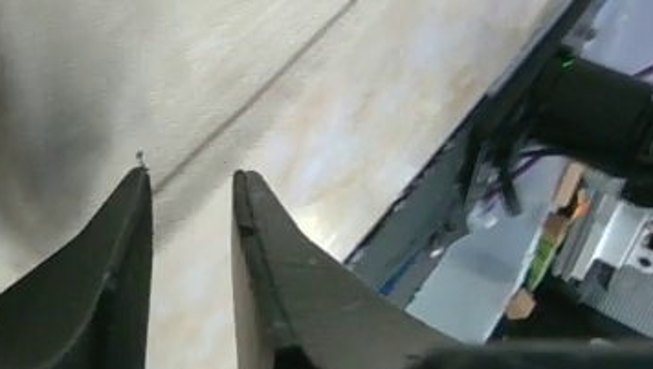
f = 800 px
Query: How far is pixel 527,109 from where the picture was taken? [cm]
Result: 50.0 cm
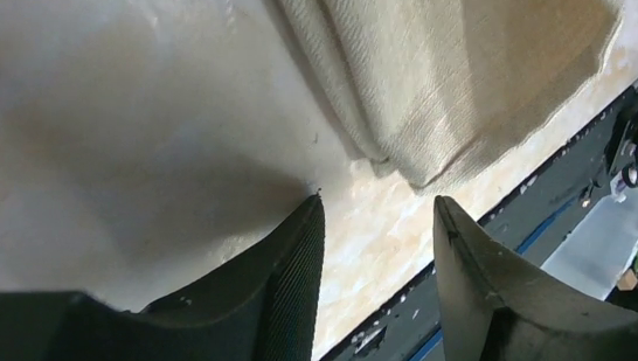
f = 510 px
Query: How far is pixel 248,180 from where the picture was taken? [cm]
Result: 13.0 cm
